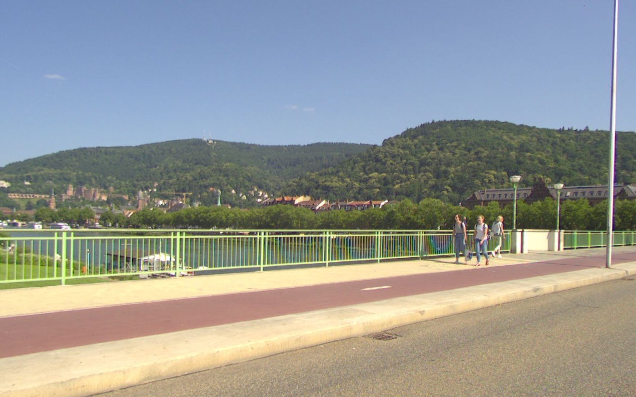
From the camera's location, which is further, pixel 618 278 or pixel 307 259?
pixel 618 278

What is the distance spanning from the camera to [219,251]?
37.2 ft

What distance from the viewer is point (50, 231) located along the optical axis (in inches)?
334

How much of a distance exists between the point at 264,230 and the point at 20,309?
257 inches

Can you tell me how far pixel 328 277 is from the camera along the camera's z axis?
11100 mm

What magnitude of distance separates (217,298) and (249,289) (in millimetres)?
1130

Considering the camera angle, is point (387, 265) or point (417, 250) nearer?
point (387, 265)

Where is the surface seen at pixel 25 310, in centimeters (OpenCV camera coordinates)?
(-413, 151, 632)

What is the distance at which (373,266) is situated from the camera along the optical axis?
14.2 metres

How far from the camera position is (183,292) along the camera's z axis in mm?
8363

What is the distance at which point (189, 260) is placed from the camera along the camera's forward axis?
34.7ft

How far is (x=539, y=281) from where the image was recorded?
11960 millimetres

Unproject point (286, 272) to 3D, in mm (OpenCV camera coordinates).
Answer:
(-802, 1807, 11902)

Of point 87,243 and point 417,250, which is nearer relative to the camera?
point 87,243

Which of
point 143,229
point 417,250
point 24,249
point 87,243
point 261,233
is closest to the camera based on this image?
point 24,249

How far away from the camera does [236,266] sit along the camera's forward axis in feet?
37.8

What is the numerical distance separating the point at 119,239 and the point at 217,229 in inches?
95.6

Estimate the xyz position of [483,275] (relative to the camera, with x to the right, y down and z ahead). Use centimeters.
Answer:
(428, 195, 1277)

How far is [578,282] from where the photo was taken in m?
12.9

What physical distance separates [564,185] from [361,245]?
16638 mm

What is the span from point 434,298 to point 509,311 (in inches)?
53.8

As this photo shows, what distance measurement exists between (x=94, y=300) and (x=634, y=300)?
10.6 m

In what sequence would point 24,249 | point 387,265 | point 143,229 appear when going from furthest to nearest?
point 387,265, point 143,229, point 24,249
